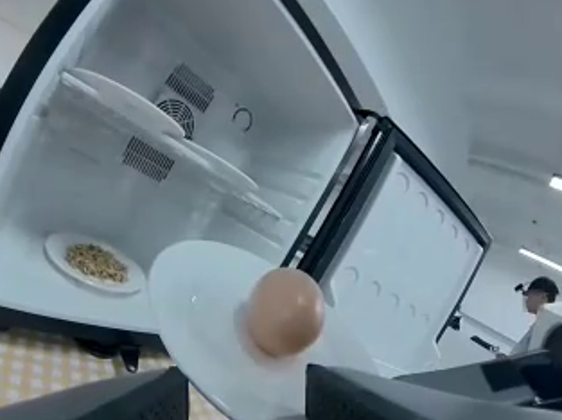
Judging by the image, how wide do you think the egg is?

3.6 centimeters

